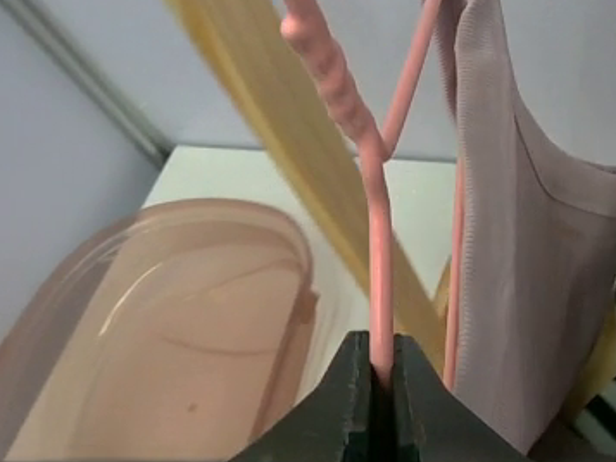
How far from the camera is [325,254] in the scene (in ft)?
2.726

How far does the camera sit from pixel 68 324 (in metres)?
0.839

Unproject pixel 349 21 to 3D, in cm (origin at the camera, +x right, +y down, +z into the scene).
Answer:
(4.3, -21.0, 68.8)

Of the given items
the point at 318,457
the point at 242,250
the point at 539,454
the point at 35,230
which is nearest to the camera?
the point at 318,457

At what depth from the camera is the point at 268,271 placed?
0.811m

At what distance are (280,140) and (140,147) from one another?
730mm

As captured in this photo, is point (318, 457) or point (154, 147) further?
point (154, 147)

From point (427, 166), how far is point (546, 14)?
289 mm

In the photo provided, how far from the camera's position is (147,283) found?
34.84 inches

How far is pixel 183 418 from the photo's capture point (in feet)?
2.558

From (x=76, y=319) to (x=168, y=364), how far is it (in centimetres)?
12.5

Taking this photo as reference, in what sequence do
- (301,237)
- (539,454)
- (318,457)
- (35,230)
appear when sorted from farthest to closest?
(35,230) > (301,237) > (539,454) > (318,457)

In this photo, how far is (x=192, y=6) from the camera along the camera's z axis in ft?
0.991

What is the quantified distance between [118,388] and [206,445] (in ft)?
0.520

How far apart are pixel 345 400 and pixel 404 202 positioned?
73.6cm

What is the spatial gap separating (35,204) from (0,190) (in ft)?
0.172

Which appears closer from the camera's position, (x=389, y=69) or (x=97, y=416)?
(x=389, y=69)

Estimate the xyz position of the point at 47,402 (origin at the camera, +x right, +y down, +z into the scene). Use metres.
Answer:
(-0.307, 0.205, 0.832)

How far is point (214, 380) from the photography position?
0.790 meters

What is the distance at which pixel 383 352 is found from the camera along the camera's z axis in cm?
12.7

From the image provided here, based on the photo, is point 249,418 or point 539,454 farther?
point 249,418

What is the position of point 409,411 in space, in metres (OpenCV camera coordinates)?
(0.015, 0.026, 0.096)

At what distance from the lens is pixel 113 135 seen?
1.017 meters
